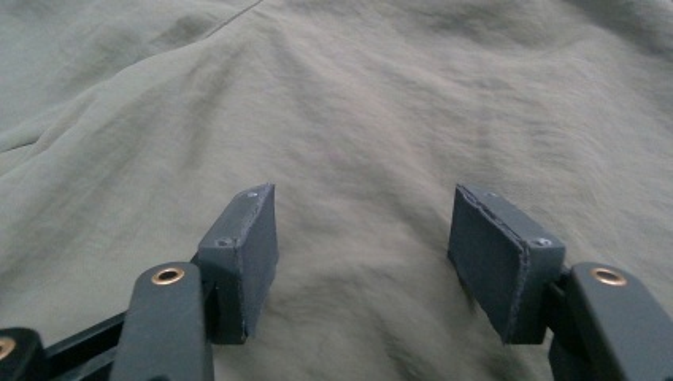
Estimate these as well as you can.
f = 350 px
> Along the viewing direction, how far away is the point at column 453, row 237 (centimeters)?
11.7cm
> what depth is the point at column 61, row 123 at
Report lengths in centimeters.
17.3cm
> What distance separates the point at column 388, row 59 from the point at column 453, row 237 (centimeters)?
11.3cm
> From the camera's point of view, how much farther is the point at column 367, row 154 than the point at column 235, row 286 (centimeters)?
8.4cm
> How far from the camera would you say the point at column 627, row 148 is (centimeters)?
15.4cm
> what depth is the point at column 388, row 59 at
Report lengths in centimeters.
18.8cm
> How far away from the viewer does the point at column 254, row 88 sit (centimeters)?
18.2cm
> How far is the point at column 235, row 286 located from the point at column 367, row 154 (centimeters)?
9.9cm
